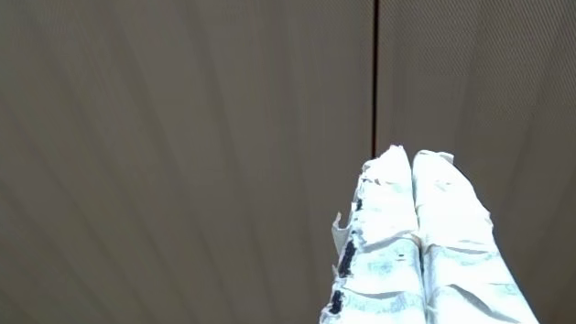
Prompt: Tell me how far into the scene the spot at (x=403, y=88) sits, measured from the camera.
a. 187 mm
b. 363 mm
Response: b.

Prompt: Depth estimate for the spot at (x=278, y=114), please.
a. 228 mm
b. 133 mm
c. 391 mm
d. 670 mm
Response: c.

Prompt: Does the spot at (x=474, y=145) lie beyond 200 mm of the camera?
a. No
b. Yes
Response: b.

